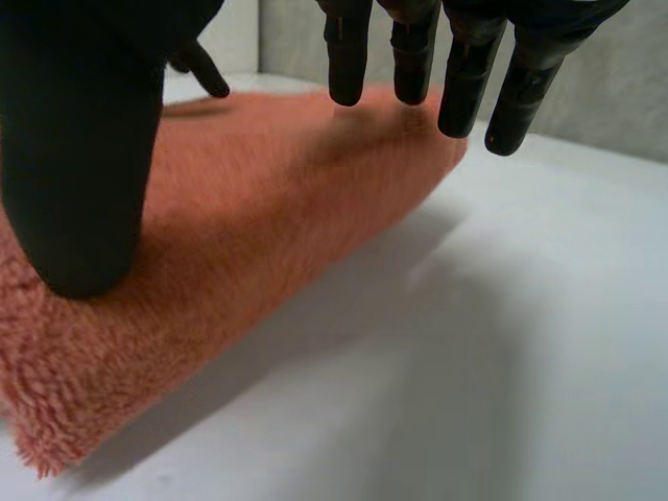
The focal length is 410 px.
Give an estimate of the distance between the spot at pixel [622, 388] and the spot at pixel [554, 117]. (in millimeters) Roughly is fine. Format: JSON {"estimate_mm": 420}
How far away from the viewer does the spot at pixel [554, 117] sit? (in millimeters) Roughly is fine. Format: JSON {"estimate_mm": 540}
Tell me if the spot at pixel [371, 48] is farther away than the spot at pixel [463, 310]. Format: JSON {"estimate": true}
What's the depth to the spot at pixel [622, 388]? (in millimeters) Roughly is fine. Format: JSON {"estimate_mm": 230}
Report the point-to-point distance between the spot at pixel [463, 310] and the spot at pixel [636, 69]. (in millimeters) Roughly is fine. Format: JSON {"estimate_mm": 423}
